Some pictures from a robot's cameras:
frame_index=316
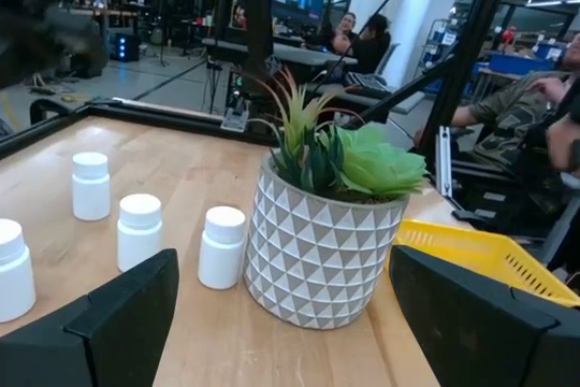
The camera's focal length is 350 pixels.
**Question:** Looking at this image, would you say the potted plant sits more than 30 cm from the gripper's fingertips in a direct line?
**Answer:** No.

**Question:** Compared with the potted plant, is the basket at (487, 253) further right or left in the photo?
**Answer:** Right.

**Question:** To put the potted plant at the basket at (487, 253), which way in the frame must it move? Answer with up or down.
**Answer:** Down.

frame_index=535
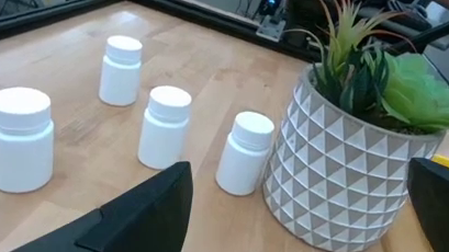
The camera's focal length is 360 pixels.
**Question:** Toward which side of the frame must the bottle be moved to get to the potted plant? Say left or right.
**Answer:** Right.

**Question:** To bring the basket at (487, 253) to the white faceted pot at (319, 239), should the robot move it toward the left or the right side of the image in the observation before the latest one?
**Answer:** Left.

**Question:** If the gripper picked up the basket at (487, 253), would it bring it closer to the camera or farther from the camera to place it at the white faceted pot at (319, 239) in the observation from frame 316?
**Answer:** Closer.

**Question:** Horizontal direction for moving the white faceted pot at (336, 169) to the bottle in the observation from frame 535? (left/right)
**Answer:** Left.

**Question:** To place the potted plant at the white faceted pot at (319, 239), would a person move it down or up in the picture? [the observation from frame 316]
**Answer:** Down.

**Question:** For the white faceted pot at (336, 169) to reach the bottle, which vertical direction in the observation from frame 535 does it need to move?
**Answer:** Up.

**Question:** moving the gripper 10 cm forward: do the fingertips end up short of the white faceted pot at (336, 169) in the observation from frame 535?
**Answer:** Yes.

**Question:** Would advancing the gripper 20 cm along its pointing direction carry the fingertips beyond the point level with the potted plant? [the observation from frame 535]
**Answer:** Yes.

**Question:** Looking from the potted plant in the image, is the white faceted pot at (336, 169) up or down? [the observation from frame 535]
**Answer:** Down.

